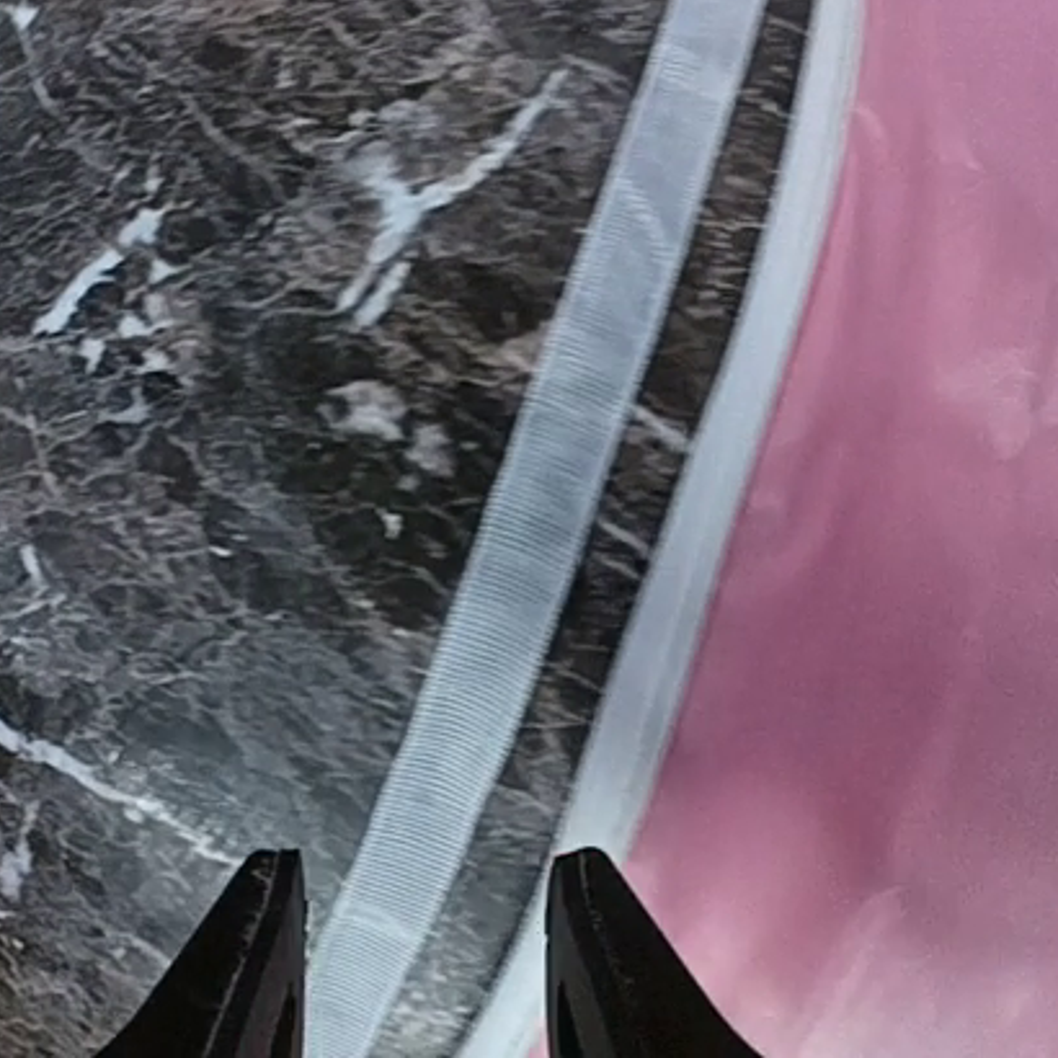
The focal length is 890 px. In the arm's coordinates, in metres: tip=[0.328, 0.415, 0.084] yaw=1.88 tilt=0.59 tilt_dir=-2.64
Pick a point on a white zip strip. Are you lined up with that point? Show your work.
White zip strip: pixel (610, 316)
Where the gripper would land: (472, 756)
Error right in the image ≈ 0.027 m
Error up in the image ≈ 0.085 m
Image right, in the arm's axes = (cos(yaw), sin(yaw)) = (cos(1.88), sin(1.88)) = (-0.304, 0.953)
Image up, in the arm's axes = (-sin(yaw), cos(yaw)) = (-0.953, -0.304)
Move = error right × image right + error up × image up = 0.027 × (-0.304, 0.953) + 0.085 × (-0.953, -0.304) = (-0.089, 0.000) m
Goal = tip + move = (0.328, 0.415) + (-0.089, 0.000) = (0.239, 0.415) m
Length of the move = √((-0.089)² + 0.000²) = 0.089 m
Lined up (within 0.02 m)? 0.089 ≥ 0.02, so no
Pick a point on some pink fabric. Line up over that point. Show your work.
Pink fabric: pixel (958, 819)
Where the gripper would land: (472, 756)
Error right in the image ≈ 0.095 m
Error up in the image ≈ -0.015 m
Image right, in the arm's axes = (cos(yaw), sin(yaw)) = (cos(1.88), sin(1.88)) = (-0.304, 0.953)
Image up, in the arm's axes = (-sin(yaw), cos(yaw)) = (-0.953, -0.304)
Move = error right × image right + error up × image up = 0.095 × (-0.304, 0.953) + (-0.015) × (-0.953, -0.304) = (-0.015, 0.095) m
Goal = tip + move = (0.328, 0.415) + (-0.015, 0.095) = (0.313, 0.510) m
Length of the move = √((-0.015)² + 0.095²) = 0.096 m
Lined up already (within 0.02 m)? 0.096 ≥ 0.02, so no
